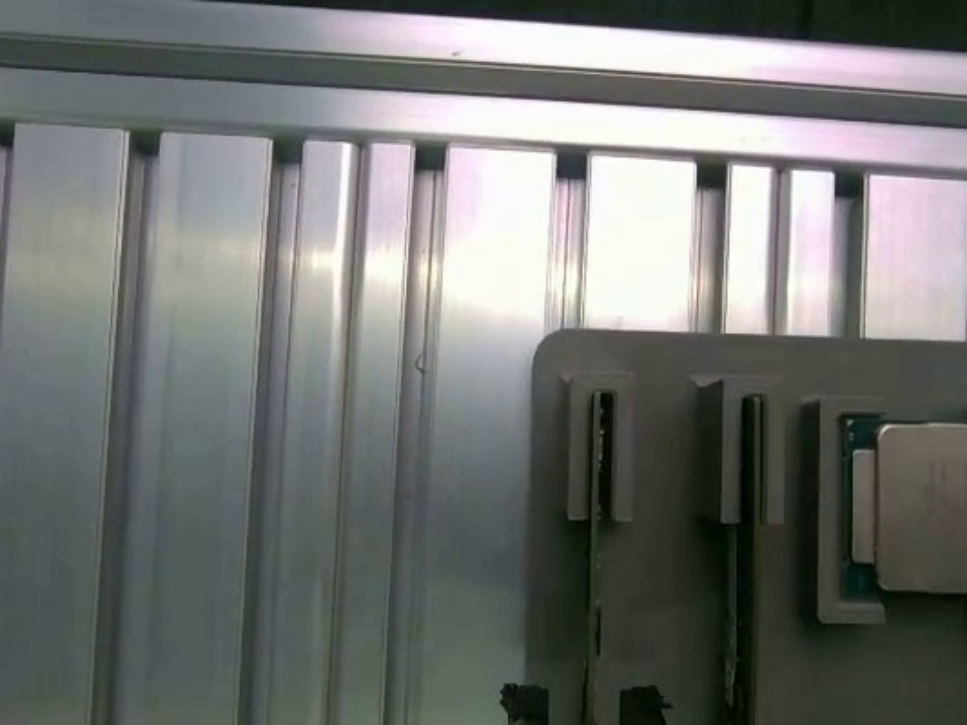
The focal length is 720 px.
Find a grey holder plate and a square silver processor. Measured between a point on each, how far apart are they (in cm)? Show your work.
Grey holder plate: at (964, 715), depth ≈ 19.0 cm
Square silver processor: at (947, 490), depth ≈ 17.8 cm
Difference in the image plane ≈ 6.2 cm
Depth difference = 19.0 - 17.8 = 1.2 cm
Distance = √(difference in the image plane² + depth difference²) = √(6.2² + 1.2²) = 6.3 cm
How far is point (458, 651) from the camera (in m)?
0.192
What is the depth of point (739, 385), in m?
0.170
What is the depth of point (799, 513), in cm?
18.9
